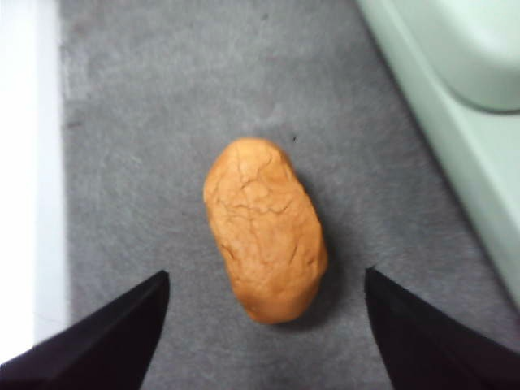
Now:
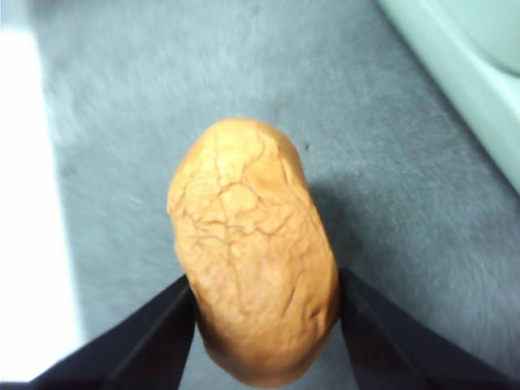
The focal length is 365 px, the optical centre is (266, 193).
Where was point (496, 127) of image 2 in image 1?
[446, 139]
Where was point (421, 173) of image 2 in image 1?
[384, 173]
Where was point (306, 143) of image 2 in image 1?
[294, 135]
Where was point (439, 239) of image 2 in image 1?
[391, 227]
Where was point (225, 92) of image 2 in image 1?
[229, 80]
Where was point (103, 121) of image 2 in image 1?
[113, 86]
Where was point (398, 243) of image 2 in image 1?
[358, 225]
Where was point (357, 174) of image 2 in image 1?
[333, 166]
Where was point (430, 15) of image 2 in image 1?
[410, 45]
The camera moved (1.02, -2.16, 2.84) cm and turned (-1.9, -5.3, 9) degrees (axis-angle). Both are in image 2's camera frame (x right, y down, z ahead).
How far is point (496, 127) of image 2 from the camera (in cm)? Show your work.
Same point in image 1: (446, 139)
Lens distortion: small
With the camera's turn undone = (446, 139) rotated by (1.9, 5.3, -9) degrees = (479, 92)
Disparity in y = 92 - 127 = -35 px
Pixels from centre = 92 - 193 = -101 px
Depth = (focal length * move down - pixels from centre * move ahead) / disparity = (365 * (-2.16) - (-101) * 2.84) / (-35) = (-788.4 - (-286.84)) / (-35) = -501.56 / (-35) = 14.3 cm
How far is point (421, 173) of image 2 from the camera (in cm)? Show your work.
Same point in image 1: (384, 173)
Lens distortion: small
With the camera's turn undone = (384, 173) rotated by (1.9, 5.3, -9) degrees = (417, 138)
Disparity in y = 138 - 173 = -35 px
Pixels from centre = 138 - 193 = -55 px
Depth = (focal length * move down - pixels from centre * move ahead) / disparity = (365 * (-2.16) - (-55) * 2.84) / (-35) = (-788.4 - (-156.2)) / (-35) = -632.2 / (-35) = 18.1 cm
